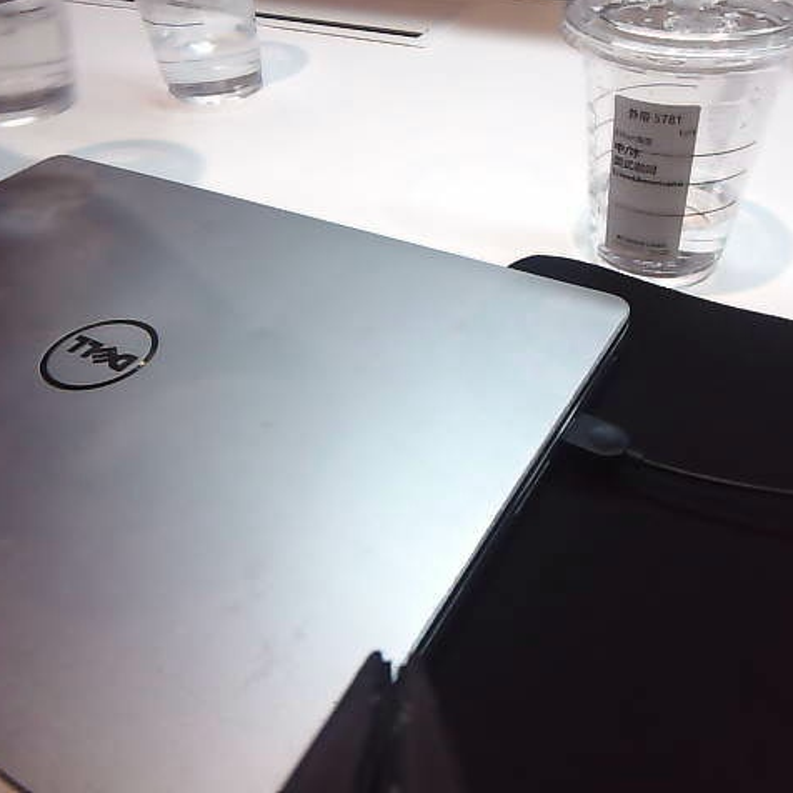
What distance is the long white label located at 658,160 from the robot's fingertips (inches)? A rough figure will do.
Distance is 10in.
